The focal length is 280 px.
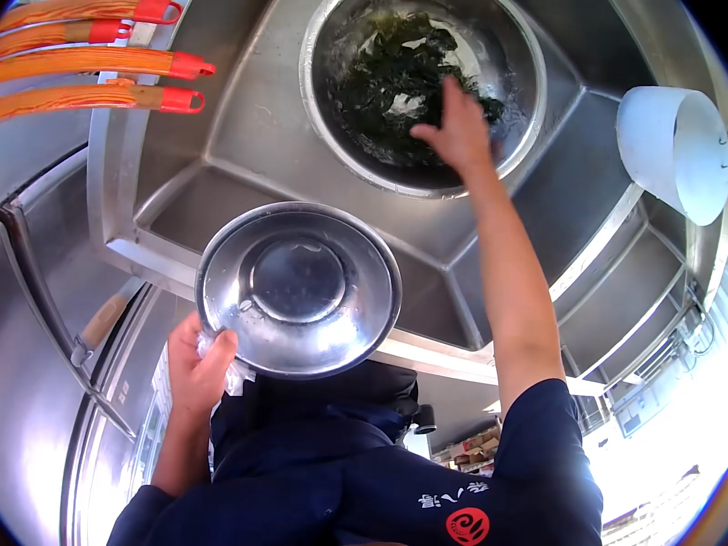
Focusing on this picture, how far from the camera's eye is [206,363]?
0.219m

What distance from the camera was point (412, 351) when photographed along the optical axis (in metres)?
0.455

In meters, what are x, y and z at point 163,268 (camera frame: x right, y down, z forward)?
(-0.262, -0.004, 0.299)

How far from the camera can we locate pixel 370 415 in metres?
0.447

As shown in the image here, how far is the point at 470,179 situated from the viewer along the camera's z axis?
0.348 metres

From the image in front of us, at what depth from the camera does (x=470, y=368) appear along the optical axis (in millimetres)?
493

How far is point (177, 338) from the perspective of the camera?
0.721ft

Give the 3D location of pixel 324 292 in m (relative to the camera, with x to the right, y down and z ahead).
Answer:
(-0.042, 0.021, 0.300)

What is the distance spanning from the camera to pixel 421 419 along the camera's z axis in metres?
2.200

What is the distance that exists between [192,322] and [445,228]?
1.906 feet

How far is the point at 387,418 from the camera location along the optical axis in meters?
0.460

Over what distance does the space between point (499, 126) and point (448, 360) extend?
1.425 feet

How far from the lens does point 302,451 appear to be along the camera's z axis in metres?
0.277

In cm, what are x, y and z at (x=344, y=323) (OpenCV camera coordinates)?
(-2.2, 5.6, 30.8)

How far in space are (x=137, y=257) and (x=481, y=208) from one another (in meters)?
0.470
